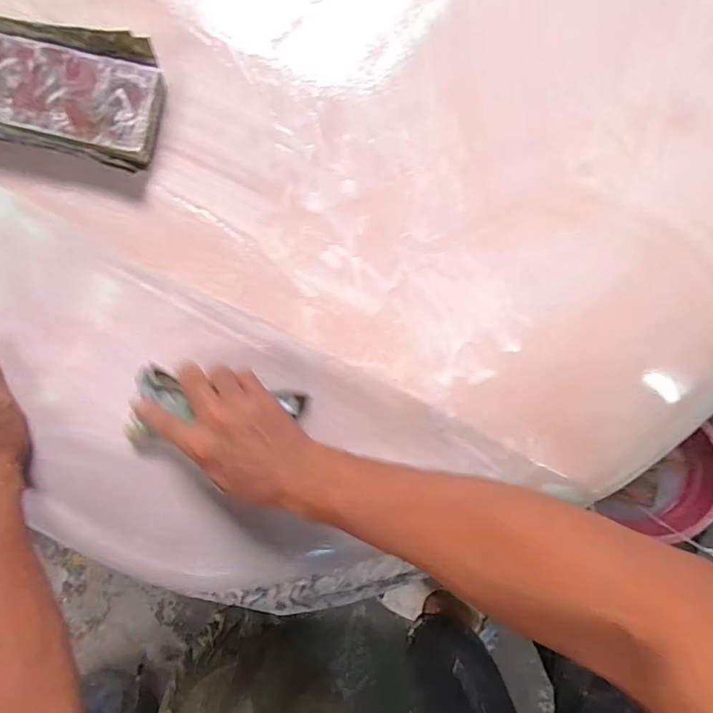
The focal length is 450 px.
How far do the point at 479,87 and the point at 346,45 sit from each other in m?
0.123

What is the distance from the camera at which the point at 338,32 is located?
41.9cm

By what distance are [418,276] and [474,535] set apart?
0.240 m

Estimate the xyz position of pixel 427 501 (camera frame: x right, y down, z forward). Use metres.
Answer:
(0.043, 0.092, 0.281)

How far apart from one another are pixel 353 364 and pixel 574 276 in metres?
0.216

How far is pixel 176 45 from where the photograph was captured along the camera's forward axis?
400 millimetres

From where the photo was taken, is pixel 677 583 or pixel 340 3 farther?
pixel 340 3

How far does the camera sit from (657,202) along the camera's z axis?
450mm

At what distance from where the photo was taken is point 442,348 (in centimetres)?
42.7

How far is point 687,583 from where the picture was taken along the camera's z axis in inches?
8.37

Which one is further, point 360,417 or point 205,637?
point 205,637

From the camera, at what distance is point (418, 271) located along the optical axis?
42.6 centimetres

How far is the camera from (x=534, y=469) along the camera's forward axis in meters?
0.461

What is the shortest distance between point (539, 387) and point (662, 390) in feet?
0.420

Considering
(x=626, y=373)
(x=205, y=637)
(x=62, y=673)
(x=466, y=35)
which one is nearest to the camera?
(x=62, y=673)

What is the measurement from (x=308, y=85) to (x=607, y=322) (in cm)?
34.9

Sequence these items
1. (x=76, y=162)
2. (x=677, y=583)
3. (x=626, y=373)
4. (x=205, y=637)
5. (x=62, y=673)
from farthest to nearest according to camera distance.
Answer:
(x=205, y=637) → (x=626, y=373) → (x=76, y=162) → (x=62, y=673) → (x=677, y=583)

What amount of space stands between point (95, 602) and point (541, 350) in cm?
177.8

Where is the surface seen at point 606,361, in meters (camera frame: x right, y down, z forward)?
(0.236, 0.008, 0.464)

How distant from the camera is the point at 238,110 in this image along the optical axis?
0.403 meters

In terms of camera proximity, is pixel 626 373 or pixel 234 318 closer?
pixel 234 318

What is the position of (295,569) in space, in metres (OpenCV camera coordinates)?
(-0.070, 0.240, 0.481)

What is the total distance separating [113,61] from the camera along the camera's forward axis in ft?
1.230
